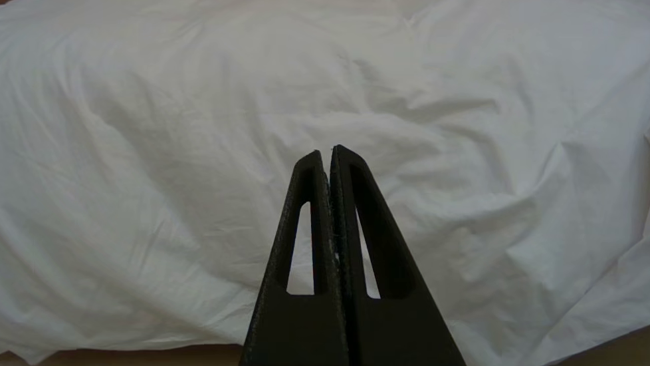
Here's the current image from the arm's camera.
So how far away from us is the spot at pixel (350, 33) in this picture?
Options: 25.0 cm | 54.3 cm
54.3 cm
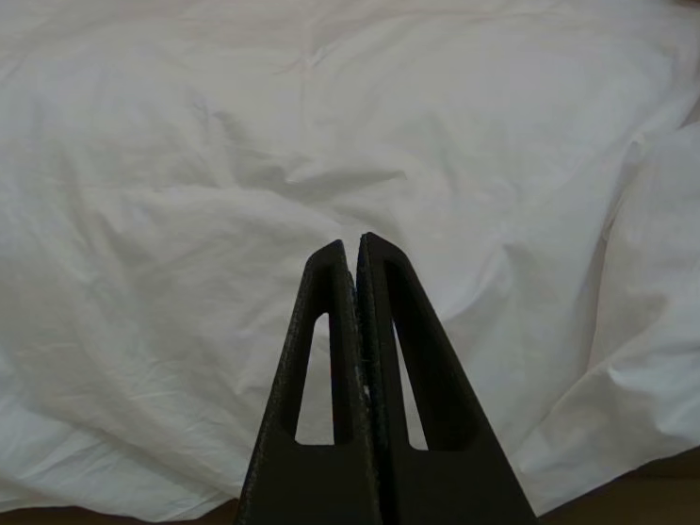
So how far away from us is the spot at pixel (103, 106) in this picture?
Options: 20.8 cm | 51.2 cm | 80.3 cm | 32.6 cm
51.2 cm
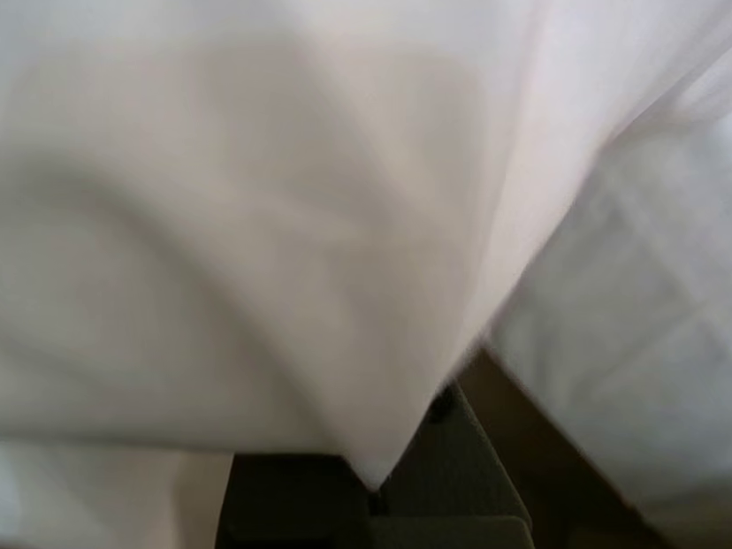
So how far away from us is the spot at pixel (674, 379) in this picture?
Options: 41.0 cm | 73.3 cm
41.0 cm
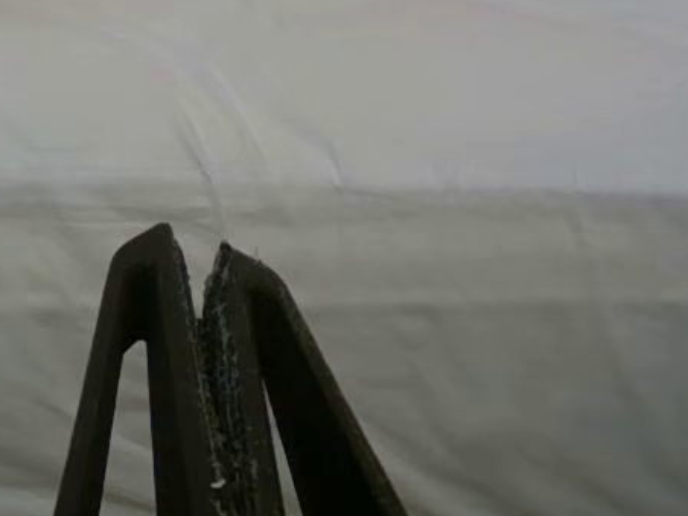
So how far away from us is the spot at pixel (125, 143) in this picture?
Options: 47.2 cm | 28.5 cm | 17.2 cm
47.2 cm
